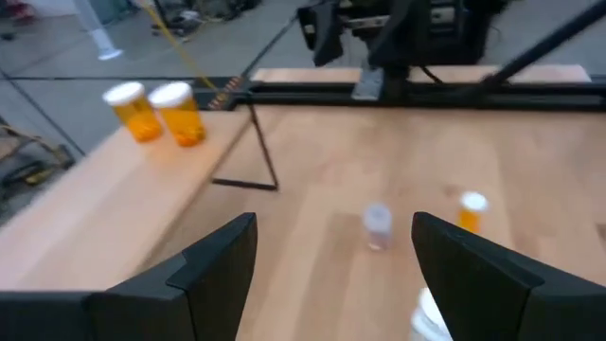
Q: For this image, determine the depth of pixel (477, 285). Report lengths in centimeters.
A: Somewhere near 7.0 cm.
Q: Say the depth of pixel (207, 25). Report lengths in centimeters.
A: Pixel (207, 25) sits about 405.5 cm away.
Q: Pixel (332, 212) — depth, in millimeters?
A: 451 mm.
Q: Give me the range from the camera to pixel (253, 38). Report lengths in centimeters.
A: The camera is 344.0 cm from pixel (253, 38).
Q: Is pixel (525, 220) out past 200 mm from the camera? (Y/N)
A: Y
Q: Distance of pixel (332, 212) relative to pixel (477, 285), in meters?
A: approx 0.382 m
